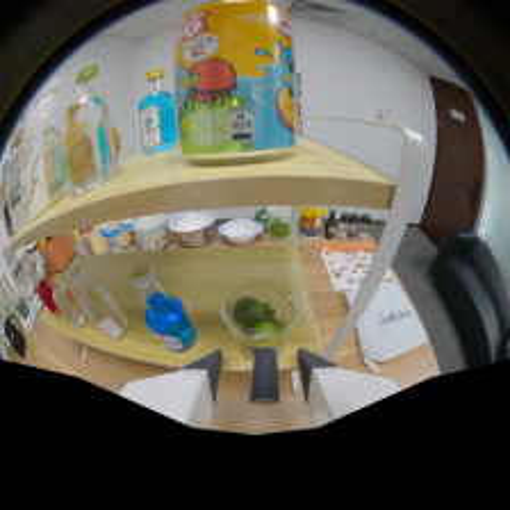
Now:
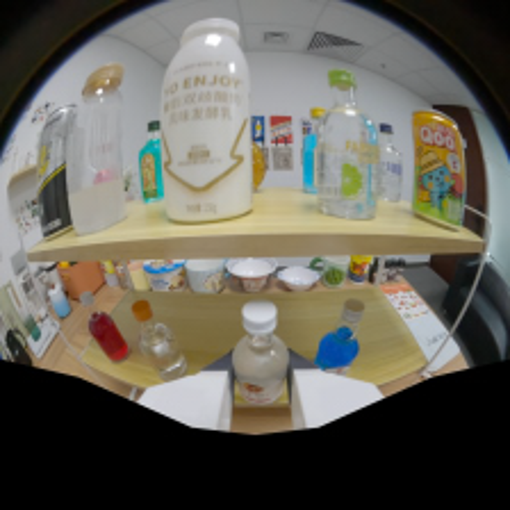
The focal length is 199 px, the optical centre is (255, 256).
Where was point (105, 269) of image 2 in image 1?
[75, 238]
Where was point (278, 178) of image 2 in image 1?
hidden
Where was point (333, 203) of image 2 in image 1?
[68, 187]
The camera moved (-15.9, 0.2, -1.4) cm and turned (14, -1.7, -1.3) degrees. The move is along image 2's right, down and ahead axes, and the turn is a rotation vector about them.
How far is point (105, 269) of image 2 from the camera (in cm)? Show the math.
In image 1: (75, 238)
Lens distortion: too large to triangulate
Depth by eye ≈ 58.4 cm
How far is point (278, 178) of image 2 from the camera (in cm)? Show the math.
In image 1: hidden, so can't triangulate
Depth by eye ≈ 177.4 cm
